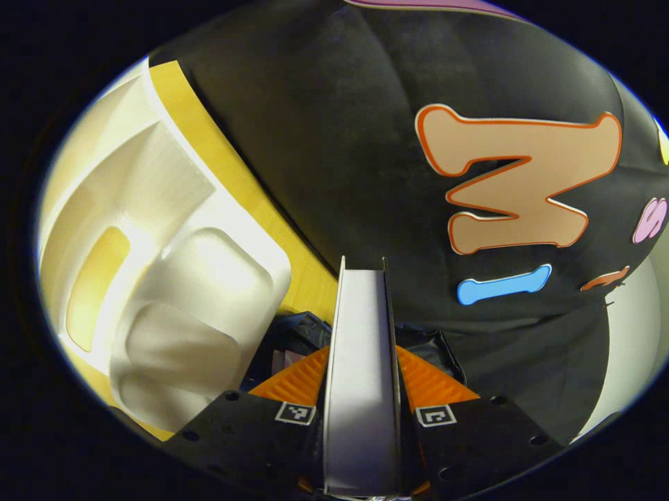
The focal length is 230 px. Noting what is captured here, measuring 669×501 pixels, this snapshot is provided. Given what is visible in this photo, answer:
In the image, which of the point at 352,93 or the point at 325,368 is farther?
the point at 352,93

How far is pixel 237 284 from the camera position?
157 millimetres

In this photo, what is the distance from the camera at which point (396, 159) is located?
254mm

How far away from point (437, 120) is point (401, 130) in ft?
0.148

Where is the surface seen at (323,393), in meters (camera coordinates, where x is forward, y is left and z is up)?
(0.088, 0.008, -0.079)

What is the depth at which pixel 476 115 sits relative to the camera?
16.4cm

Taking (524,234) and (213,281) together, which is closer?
(213,281)

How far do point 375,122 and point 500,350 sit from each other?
1.040 meters

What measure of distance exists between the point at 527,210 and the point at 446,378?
307mm

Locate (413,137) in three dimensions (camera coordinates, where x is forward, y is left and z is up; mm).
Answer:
(220, -88, 153)

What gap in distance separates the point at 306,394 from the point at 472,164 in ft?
0.980

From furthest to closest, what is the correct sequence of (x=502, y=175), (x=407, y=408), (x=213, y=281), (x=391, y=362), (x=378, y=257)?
(x=378, y=257) → (x=502, y=175) → (x=213, y=281) → (x=391, y=362) → (x=407, y=408)

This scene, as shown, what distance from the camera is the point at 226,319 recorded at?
0.485ft

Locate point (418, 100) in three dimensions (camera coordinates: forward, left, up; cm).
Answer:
(17.7, -8.3, 18.7)

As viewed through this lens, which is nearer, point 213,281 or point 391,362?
point 391,362

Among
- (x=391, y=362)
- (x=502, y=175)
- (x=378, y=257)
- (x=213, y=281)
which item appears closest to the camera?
(x=391, y=362)

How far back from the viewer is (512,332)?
670mm

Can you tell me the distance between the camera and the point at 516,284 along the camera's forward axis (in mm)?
406

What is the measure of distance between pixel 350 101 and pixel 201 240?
0.223m

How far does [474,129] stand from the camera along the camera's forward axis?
0.579 ft

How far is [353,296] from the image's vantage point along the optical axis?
0.489 ft

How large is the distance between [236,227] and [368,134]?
197mm

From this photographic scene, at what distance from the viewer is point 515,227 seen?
0.268 m
